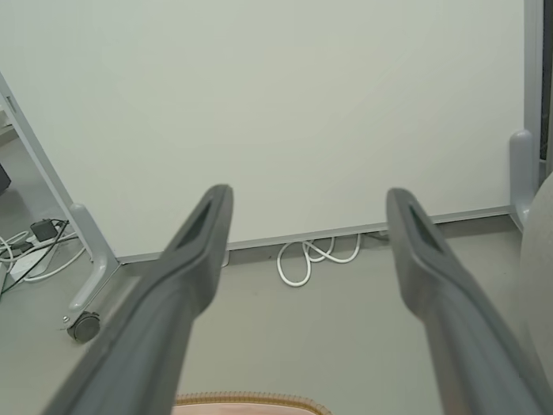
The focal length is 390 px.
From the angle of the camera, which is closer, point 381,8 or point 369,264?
point 381,8

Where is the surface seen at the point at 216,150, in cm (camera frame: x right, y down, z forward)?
(-12.2, -11.5, 79.4)

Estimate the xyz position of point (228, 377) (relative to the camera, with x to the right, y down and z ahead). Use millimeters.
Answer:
(-84, 299, 712)

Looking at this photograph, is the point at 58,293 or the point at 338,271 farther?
the point at 58,293

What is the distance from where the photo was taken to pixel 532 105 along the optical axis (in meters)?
0.63

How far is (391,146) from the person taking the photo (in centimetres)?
71.8

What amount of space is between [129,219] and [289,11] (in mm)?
598

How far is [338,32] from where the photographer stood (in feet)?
2.05

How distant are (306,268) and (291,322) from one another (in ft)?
0.49

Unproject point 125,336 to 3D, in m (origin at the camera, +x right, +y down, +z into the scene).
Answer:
(-0.025, 0.022, 0.069)

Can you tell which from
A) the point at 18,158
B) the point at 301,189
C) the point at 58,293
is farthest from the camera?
the point at 18,158

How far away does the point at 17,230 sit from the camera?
163.4cm

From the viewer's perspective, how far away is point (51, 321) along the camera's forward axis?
1.01 m

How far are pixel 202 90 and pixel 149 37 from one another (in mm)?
126

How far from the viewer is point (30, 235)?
4.646 ft

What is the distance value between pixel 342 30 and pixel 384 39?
71mm

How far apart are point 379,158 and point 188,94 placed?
38.5 centimetres

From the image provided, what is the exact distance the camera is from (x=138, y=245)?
3.222ft

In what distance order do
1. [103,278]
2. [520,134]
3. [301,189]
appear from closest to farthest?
[520,134], [301,189], [103,278]

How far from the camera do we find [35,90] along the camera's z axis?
0.80 metres

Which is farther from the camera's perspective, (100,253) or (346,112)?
(100,253)

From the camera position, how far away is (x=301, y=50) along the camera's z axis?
0.65 metres

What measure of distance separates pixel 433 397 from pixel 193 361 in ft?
1.43
